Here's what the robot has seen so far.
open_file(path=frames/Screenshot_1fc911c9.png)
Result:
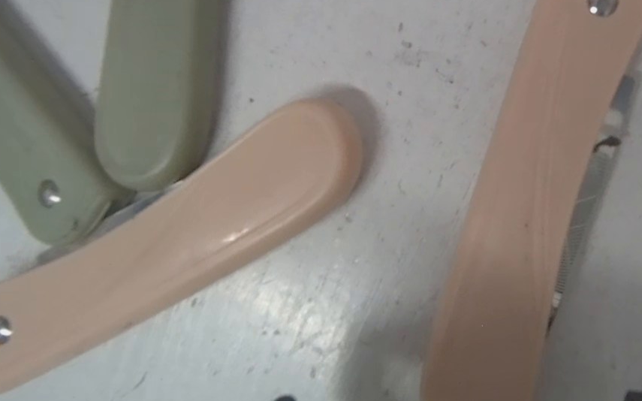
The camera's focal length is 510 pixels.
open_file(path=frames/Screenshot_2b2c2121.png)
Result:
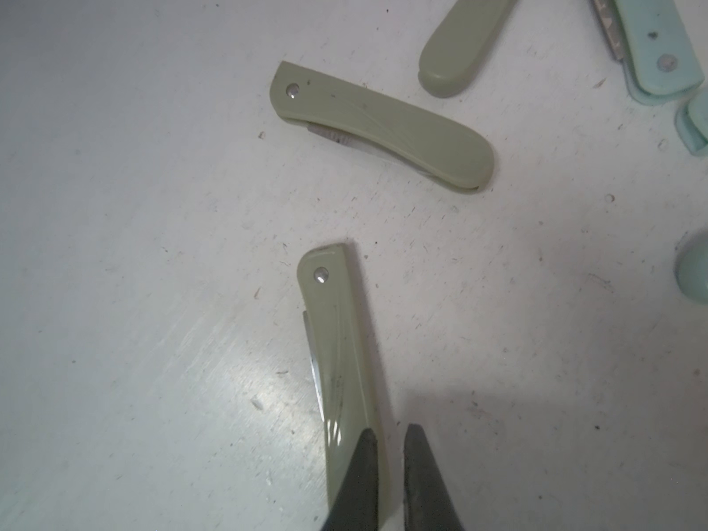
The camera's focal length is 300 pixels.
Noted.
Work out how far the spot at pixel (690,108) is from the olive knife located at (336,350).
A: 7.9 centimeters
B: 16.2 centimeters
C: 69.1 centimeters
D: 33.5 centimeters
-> B: 16.2 centimeters
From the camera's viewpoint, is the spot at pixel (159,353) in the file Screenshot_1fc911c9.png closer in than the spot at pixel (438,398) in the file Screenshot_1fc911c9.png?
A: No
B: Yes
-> A: No
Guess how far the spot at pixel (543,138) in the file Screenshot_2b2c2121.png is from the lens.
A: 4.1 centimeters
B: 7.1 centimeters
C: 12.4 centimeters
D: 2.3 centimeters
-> C: 12.4 centimeters
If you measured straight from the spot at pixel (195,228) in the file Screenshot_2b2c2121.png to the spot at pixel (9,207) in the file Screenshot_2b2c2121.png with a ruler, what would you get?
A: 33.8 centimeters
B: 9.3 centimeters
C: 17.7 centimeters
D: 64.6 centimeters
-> B: 9.3 centimeters
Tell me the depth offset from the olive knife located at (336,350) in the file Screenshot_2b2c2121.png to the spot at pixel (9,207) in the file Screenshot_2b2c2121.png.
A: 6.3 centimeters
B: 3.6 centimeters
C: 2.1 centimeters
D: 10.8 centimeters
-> B: 3.6 centimeters
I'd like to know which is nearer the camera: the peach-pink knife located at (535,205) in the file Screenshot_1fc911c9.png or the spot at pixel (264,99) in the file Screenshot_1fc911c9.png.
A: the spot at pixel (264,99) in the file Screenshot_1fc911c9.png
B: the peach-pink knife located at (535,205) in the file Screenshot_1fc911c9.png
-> B: the peach-pink knife located at (535,205) in the file Screenshot_1fc911c9.png
